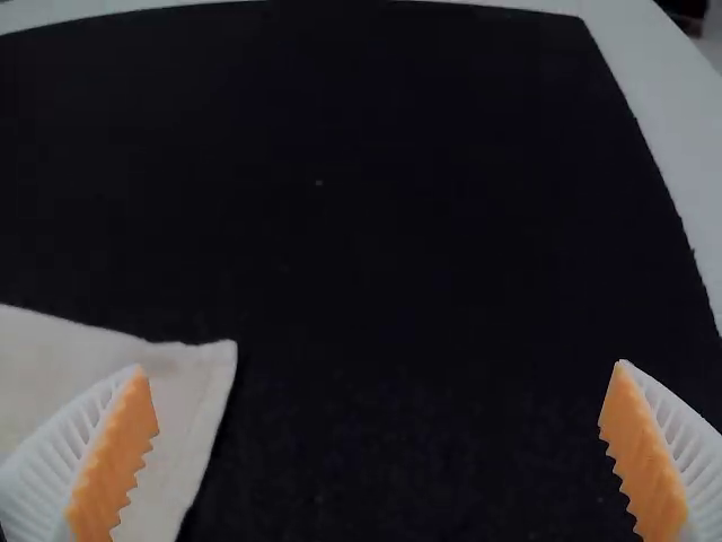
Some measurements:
the spot at <403, 32> depth estimate:
0.58 m
farther target (the spot at <24, 283>, the spot at <50, 71>):
the spot at <50, 71>
greater camera distance (the spot at <241, 464>, the spot at <105, 308>):
the spot at <105, 308>
